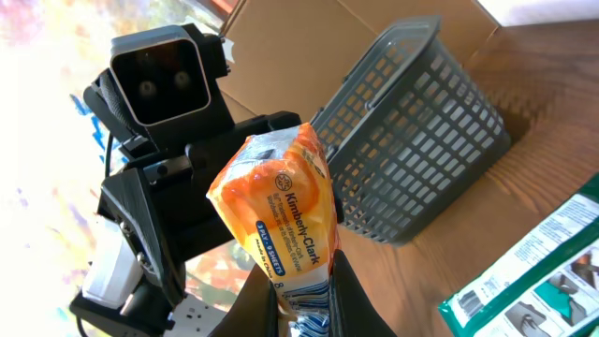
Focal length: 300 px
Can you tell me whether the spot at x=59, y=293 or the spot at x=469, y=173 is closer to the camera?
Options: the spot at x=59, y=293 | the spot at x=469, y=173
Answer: the spot at x=469, y=173
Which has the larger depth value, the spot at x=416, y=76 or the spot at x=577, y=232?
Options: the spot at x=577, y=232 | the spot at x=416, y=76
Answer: the spot at x=416, y=76
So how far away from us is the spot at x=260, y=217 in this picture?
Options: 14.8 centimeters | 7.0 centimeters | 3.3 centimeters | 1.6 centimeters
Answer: 7.0 centimeters
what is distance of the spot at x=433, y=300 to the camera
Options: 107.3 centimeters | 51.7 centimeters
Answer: 51.7 centimeters
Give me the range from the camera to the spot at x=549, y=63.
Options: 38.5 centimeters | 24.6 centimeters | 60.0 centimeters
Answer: 60.0 centimeters
